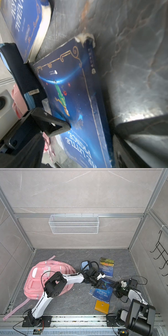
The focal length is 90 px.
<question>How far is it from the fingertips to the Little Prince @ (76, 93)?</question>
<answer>0.042 metres</answer>
